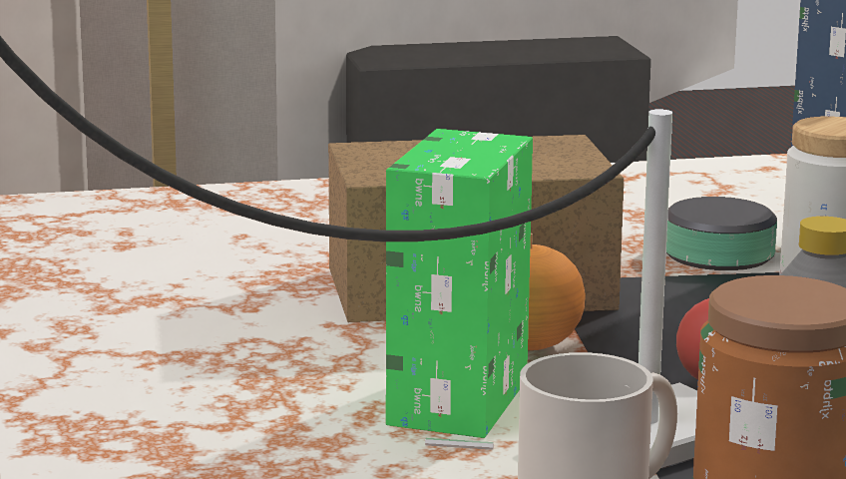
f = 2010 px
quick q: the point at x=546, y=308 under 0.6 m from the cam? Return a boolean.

false

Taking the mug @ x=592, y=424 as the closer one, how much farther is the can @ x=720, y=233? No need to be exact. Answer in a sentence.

My estimate is 0.5 m.

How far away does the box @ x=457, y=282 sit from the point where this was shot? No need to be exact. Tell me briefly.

Maybe 1.2 m.

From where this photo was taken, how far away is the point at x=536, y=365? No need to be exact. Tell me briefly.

Roughly 1.1 m.

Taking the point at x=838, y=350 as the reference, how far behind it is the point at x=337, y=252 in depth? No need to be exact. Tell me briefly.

Looks like 0.4 m.

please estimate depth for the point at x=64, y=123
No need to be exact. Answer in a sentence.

It's about 3.9 m away.

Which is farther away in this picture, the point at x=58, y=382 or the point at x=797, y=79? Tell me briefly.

The point at x=797, y=79, I'd say.

